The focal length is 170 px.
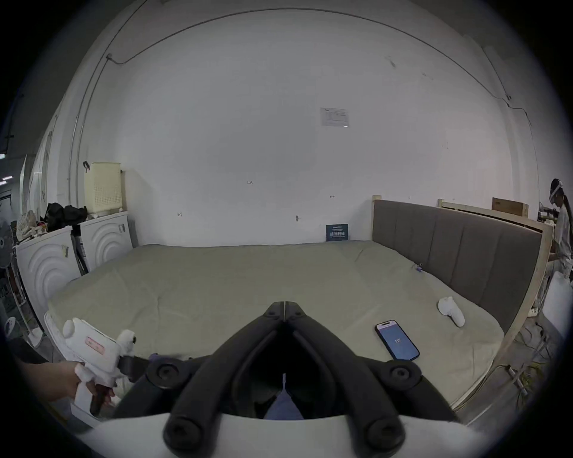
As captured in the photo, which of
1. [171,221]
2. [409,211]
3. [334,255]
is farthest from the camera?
[171,221]

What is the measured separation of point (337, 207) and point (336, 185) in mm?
172

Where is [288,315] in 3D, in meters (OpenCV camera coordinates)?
(0.001, 0.051, 0.092)

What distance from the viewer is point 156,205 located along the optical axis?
1243 mm

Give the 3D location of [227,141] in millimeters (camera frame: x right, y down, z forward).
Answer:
(-454, -683, 1149)

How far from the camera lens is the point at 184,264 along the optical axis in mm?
873

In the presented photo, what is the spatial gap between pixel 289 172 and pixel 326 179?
11.13 inches

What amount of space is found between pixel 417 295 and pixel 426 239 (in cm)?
28.8

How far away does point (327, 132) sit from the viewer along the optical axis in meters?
1.142

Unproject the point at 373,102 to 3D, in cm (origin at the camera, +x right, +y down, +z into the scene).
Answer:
(75.4, -109.9, 106.8)

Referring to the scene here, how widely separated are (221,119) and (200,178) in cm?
50.5

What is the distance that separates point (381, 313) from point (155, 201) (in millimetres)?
1765

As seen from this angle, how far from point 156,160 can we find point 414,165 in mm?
2325

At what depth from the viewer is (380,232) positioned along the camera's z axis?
3.460 ft

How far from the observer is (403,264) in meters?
0.673

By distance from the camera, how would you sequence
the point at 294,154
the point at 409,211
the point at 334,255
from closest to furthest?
the point at 409,211
the point at 334,255
the point at 294,154

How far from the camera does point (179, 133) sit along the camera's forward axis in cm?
111.4

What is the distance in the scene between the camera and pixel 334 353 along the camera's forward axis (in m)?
0.056

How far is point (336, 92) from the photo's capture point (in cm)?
106.1

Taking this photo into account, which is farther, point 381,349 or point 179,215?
point 179,215

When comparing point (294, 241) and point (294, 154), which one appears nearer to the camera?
point (294, 154)

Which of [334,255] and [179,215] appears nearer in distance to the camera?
[334,255]

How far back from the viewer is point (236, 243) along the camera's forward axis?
130.7cm
